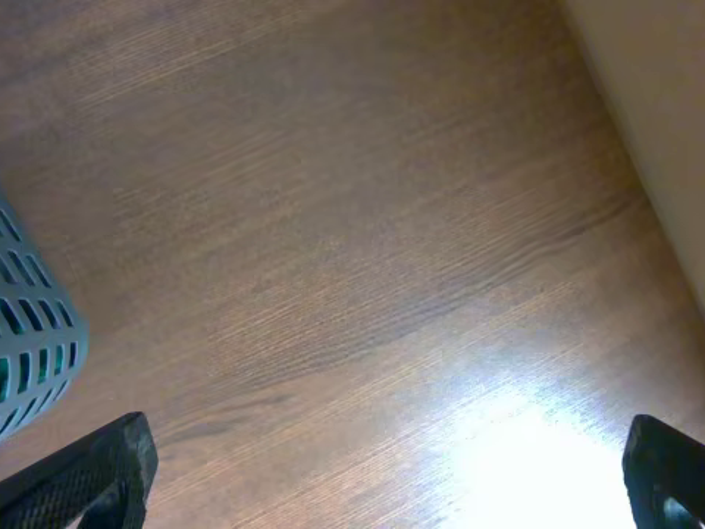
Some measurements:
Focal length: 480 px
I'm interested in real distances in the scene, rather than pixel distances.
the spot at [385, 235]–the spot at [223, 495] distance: 245 mm.
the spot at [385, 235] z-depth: 402 mm.
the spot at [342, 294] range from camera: 398 mm.
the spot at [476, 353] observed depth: 405 mm.
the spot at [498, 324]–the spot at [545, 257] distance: 73 mm.
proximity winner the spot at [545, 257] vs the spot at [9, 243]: The spot at [9, 243].
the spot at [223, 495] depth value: 385 mm.
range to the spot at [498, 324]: 408 mm.
